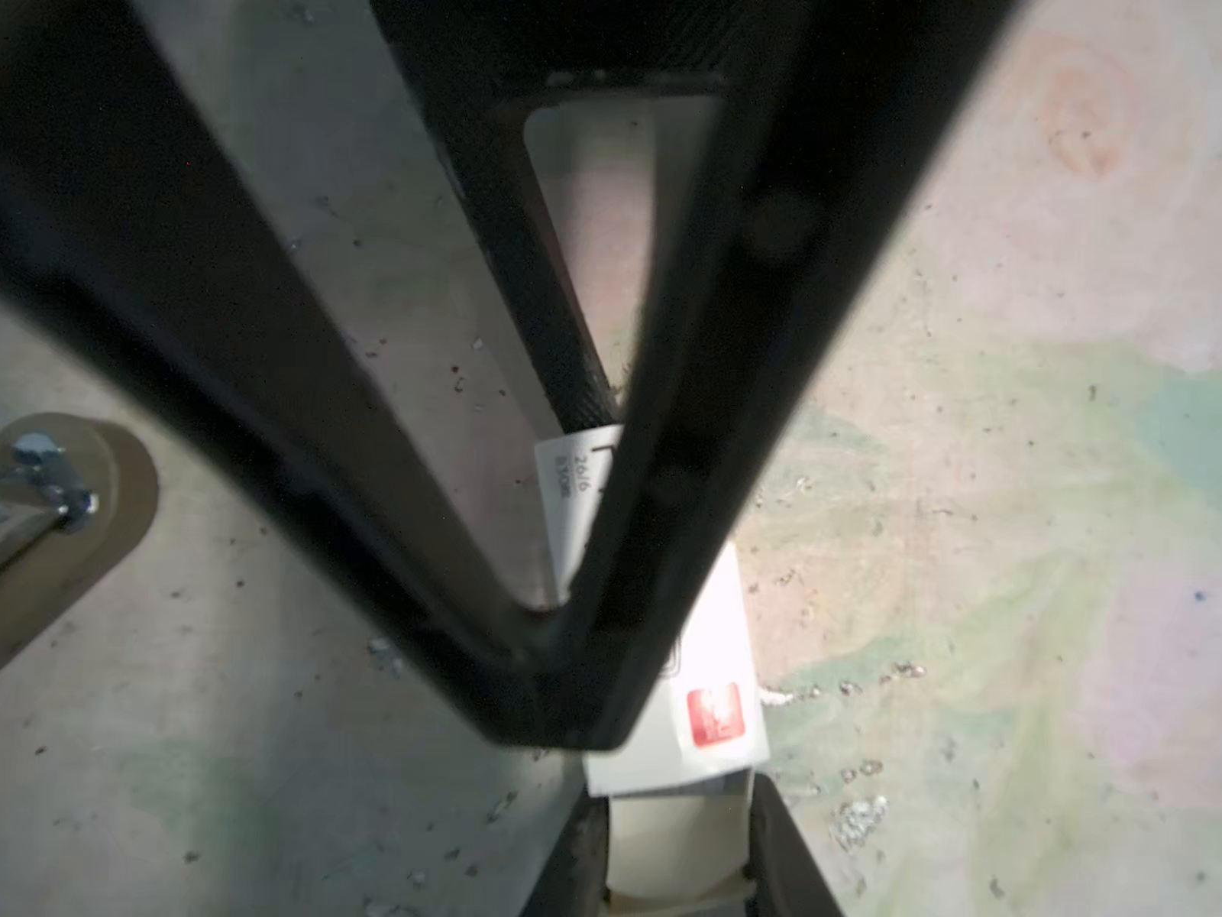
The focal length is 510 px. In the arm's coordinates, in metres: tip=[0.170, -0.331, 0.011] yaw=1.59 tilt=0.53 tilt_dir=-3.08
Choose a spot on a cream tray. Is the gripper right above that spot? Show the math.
Cream tray: pixel (668, 858)
Going straight down, the gripper lands at: (669, 799)
Gap right in the image ≈ 0.000 m
Gap up in the image ≈ -0.003 m
Image right, in the arm's axes = (cos(yaw), sin(yaw)) = (cos(1.59), sin(1.59)) = (-0.019, 1.000)
Image up, in the arm's axes = (-sin(yaw), cos(yaw)) = (-1.000, -0.019)
Move = gap right * image right + gap up * image up = 0.000 * (-0.019, 1.000) + (-0.003) * (-1.000, -0.019) = (0.003, 0.000) m
New position = tip + move = (0.170, -0.331) + (0.003, 0.000) = (0.173, -0.331) m
Distance to move = sqrt(0.003^2 + 0.000^2) = 0.003 m
Lined up (within 0.02 m)? 0.003 < 0.02, so yes
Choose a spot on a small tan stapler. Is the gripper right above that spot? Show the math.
Small tan stapler: pixel (80, 509)
Going straight down, the gripper lands at: (669, 799)
Gap right in the image ≈ -0.107 m
Gap up in the image ≈ 0.050 m
Image right, in the arm's axes = (cos(yaw), sin(yaw)) = (cos(1.59), sin(1.59)) = (-0.019, 1.000)
Image up, in the arm's axes = (-sin(yaw), cos(yaw)) = (-1.000, -0.019)
Move = gap right * image right + gap up * image up = -0.107 * (-0.019, 1.000) + 0.050 * (-1.000, -0.019) = (-0.048, -0.108) m
New position = tip + move = (0.170, -0.331) + (-0.048, -0.108) = (0.122, -0.439) m
Distance to move = sqrt((-0.048)^2 + (-0.108)^2) = 0.118 m
Lined up (within 0.02 m)? 0.118 >= 0.02, so no
